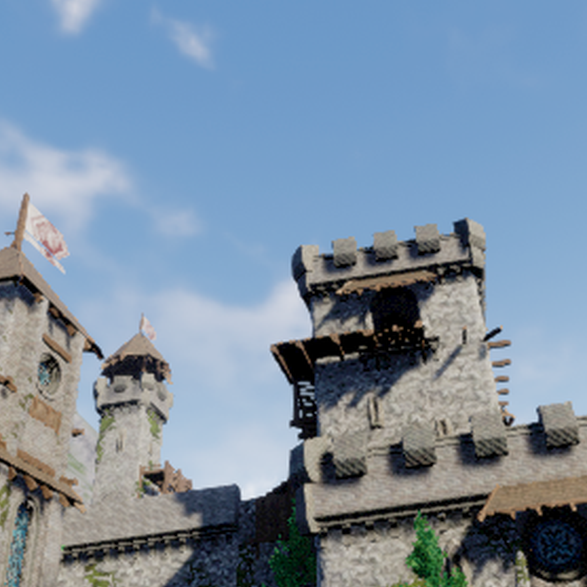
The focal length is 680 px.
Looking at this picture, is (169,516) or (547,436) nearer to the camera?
(547,436)

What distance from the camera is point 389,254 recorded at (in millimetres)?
40614

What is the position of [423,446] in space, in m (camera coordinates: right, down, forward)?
(5.57, 6.58, 27.40)

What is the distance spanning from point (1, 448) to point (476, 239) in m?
27.0

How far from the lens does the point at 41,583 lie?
101 ft

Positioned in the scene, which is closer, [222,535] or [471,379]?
[471,379]

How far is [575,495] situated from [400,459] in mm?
7410

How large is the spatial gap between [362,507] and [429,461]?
3.43 m

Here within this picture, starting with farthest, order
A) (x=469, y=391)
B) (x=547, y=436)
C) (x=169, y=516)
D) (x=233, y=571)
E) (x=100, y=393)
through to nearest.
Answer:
(x=100, y=393) > (x=169, y=516) > (x=233, y=571) > (x=469, y=391) > (x=547, y=436)

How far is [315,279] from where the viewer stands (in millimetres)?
41352

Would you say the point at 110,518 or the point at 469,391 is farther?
the point at 110,518

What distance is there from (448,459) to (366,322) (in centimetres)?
1304

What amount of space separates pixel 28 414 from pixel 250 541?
49.7ft

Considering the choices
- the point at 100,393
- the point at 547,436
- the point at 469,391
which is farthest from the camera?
the point at 100,393

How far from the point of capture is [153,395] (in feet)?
258

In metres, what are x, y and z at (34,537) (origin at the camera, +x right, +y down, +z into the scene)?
(-11.36, 11.24, 31.43)

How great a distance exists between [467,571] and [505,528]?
7.65 feet

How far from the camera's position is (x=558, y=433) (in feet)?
85.9

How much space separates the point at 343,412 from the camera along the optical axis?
3632 centimetres

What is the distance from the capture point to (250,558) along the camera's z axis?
40.9 m

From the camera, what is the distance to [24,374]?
33.4 m

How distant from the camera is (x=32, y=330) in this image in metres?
34.8

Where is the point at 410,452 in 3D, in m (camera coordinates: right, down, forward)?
(5.04, 6.85, 27.44)
